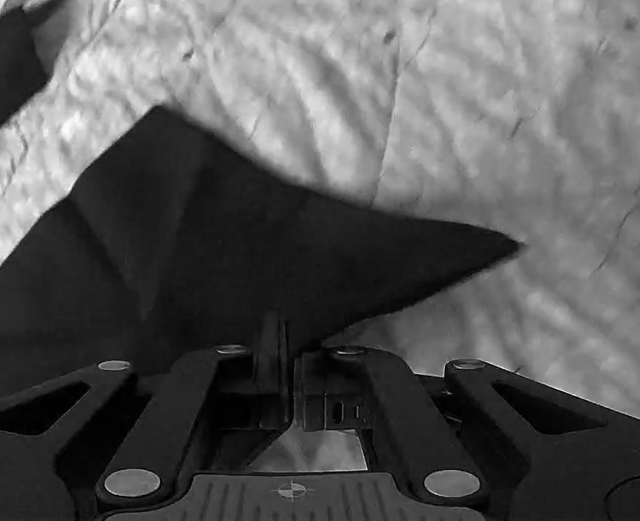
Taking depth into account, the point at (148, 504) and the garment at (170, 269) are 19.2 centimetres apart.
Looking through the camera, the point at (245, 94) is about 28.6 centimetres away.
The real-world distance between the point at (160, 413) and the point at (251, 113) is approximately 22.5 centimetres.
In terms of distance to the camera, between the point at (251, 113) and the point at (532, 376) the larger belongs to the point at (251, 113).
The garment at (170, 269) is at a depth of 24.1 centimetres.
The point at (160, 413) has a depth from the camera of 7.5 centimetres.
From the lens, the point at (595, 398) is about 17.1 centimetres away.
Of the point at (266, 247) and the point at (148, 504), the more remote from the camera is the point at (266, 247).
